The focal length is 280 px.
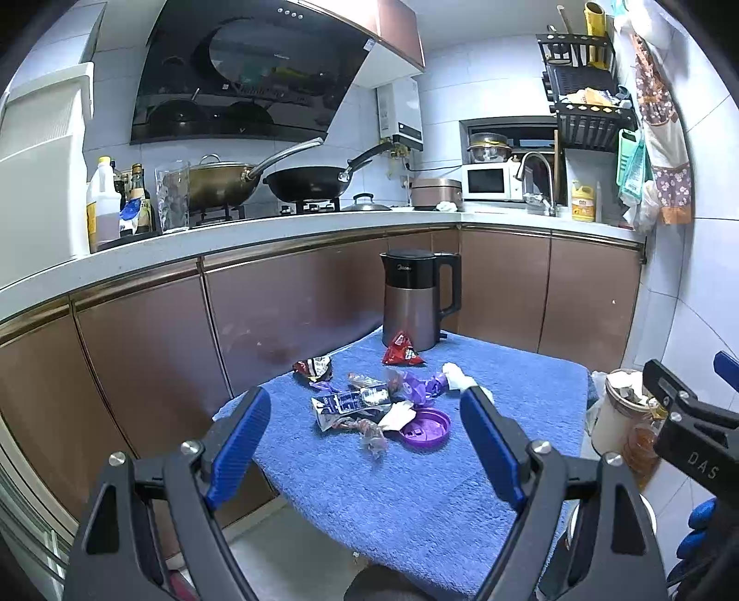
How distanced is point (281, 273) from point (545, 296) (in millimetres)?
1102

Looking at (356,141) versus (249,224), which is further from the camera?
(356,141)

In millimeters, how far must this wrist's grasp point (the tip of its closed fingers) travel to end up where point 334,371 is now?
503

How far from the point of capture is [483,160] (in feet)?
5.013

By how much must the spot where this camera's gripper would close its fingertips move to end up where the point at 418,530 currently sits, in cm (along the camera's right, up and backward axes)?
(6.1, -21.8, -12.0)

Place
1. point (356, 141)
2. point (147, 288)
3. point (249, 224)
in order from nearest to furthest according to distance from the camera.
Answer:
point (147, 288), point (249, 224), point (356, 141)

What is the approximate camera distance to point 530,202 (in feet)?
4.528

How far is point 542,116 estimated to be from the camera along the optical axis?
3.907 feet

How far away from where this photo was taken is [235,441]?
82mm

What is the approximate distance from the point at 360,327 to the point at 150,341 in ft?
1.797

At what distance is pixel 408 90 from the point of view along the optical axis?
4.691 feet

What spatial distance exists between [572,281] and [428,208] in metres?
0.902

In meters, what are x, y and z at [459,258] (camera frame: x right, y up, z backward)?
(0.226, 0.125, -0.648)

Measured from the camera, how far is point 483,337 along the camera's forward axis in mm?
1347

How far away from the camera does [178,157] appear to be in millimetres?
750

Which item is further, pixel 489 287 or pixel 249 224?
pixel 489 287

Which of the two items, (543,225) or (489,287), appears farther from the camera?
(489,287)

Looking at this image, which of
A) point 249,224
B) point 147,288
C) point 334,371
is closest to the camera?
point 147,288

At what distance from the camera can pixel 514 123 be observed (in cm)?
138.0

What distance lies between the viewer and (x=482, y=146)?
4.856 ft

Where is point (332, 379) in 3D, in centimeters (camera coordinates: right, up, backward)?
(-7.1, -14.6, -59.1)

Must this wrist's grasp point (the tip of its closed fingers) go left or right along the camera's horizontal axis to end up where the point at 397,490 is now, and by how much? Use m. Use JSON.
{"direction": "right", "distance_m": 0.042}

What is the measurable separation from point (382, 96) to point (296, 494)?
1.911m

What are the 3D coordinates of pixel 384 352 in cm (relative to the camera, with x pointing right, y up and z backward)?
(4.6, -10.3, -69.7)

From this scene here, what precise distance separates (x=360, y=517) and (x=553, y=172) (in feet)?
5.881

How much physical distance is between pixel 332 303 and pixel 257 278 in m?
0.221

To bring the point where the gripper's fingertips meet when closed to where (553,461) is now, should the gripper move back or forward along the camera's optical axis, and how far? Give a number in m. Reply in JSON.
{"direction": "back", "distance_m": 0.067}
